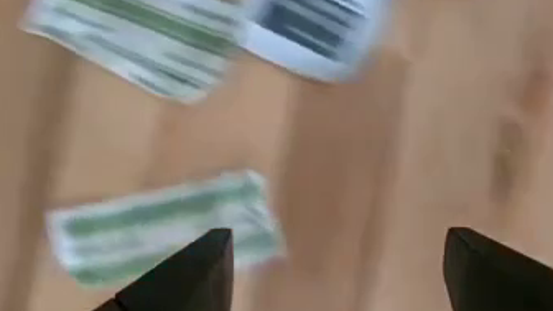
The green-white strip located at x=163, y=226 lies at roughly 207 mm from the camera.
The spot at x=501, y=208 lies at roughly 185 mm from the camera.
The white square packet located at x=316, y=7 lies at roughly 196 mm from the camera.
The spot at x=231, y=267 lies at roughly 101 mm from the camera.
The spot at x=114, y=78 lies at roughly 212 mm from the camera.
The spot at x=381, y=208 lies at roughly 193 mm from the camera.
